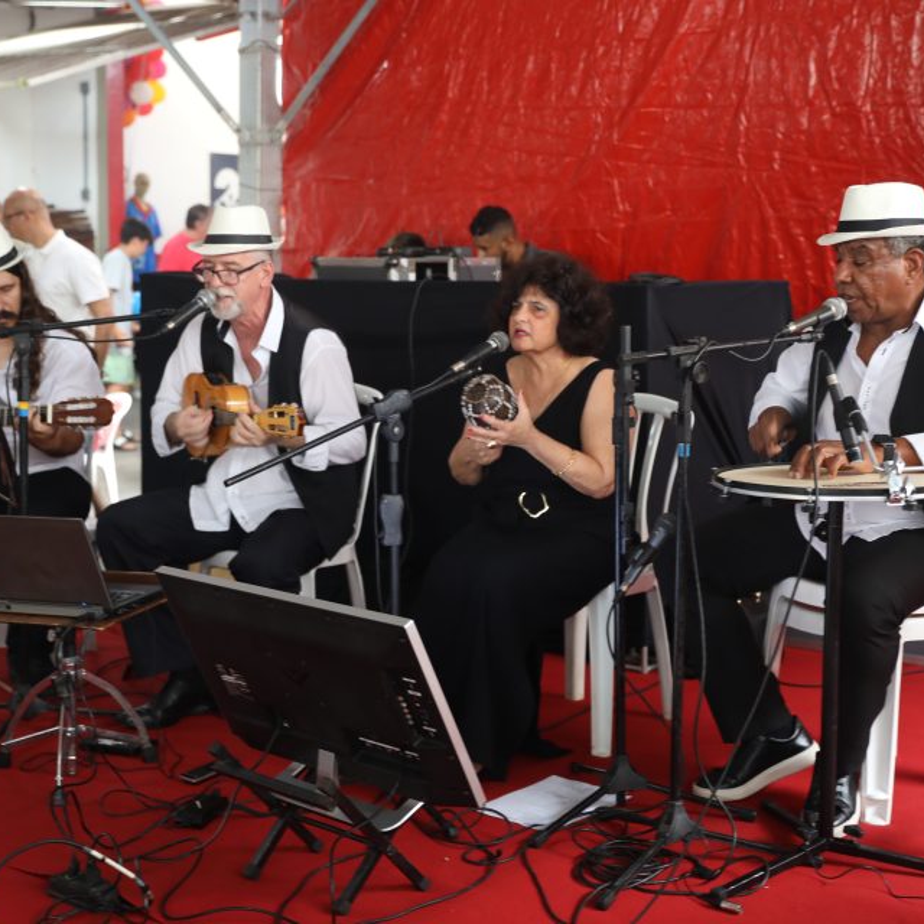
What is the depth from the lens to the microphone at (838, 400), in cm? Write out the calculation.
Edges: (821, 350), (863, 460)
Real span across the view ~ 22.3 cm
Span in the image = sqrt((863 - 821)**2 + (460 - 350)**2) = 118 px
Focal length ~ 1440 px
Depth = focal length * real span / span in the image = 1440 * 22.3 / 118 = 272.1 cm
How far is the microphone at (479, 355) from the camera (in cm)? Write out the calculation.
Edges: (449, 372), (508, 336)
Real span across the view ~ 15.6 cm
Span in the image = sqrt((508 - 449)**2 + (372 - 336)**2) = 69 px
Depth = focal length * real span / span in the image = 1440 * 15.6 / 69 = 325.6 cm
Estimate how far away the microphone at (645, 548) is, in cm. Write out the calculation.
Edges: (673, 516), (621, 590)
Real span across the view ~ 18.7 cm
Span in the image = sqrt((673 - 621)**2 + (590 - 516)**2) = 90 px
Depth = focal length * real span / span in the image = 1440 * 18.7 / 90 = 299.2 cm
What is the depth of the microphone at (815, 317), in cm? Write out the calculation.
Edges: (781, 330), (847, 305)
Real span across the view ~ 14.3 cm
Span in the image = sqrt((847 - 781)**2 + (330 - 305)**2) = 71 px
Depth = focal length * real span / span in the image = 1440 * 14.3 / 71 = 290.0 cm
